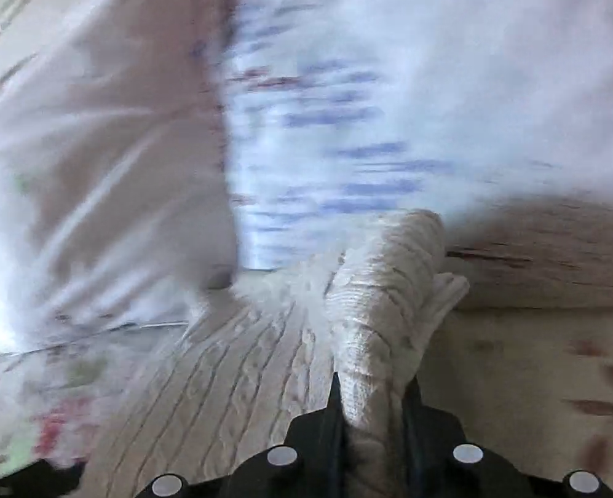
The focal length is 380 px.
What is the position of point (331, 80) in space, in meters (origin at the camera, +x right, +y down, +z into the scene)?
(0.012, -0.107, 0.224)

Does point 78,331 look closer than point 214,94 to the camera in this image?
No

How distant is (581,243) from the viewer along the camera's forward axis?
181 mm

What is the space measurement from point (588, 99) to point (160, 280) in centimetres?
34.7

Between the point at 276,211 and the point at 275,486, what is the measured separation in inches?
8.21

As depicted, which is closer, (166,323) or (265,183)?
(265,183)

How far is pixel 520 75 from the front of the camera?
17.3 centimetres

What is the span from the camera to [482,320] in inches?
9.15

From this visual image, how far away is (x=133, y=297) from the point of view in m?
0.334

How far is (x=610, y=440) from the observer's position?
0.133 meters

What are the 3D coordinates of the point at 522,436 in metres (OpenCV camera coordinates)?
(0.113, 0.100, 0.161)

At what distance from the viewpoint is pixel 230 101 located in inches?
10.44

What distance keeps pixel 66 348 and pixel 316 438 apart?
449 mm

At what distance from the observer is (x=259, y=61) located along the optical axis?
24.5 cm

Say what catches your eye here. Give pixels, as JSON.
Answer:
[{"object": "sweater", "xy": [382, 318]}]

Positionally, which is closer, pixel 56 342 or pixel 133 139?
pixel 133 139

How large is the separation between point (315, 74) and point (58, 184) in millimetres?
241

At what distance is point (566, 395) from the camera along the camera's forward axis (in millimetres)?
168
